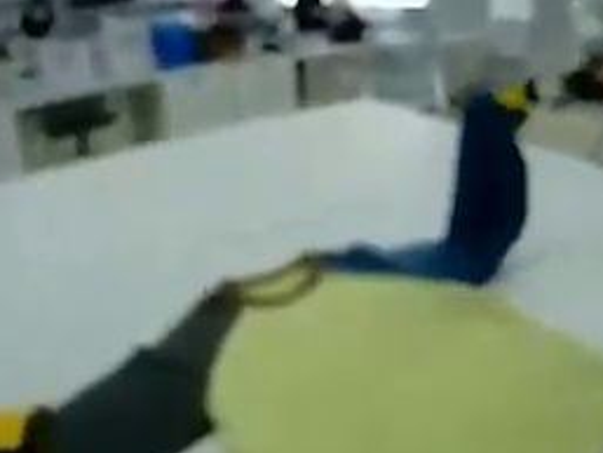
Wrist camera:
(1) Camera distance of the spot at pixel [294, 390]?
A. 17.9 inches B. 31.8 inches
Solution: A. 17.9 inches
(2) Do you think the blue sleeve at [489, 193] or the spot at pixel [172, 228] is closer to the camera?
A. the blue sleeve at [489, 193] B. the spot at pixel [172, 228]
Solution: A. the blue sleeve at [489, 193]
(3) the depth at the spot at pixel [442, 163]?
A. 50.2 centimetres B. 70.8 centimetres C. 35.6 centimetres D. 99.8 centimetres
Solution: D. 99.8 centimetres
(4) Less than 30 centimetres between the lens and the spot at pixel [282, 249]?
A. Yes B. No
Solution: B. No
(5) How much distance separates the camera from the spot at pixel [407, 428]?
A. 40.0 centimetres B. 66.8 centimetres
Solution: A. 40.0 centimetres
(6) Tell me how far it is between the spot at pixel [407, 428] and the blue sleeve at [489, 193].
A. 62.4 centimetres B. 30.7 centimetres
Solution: B. 30.7 centimetres
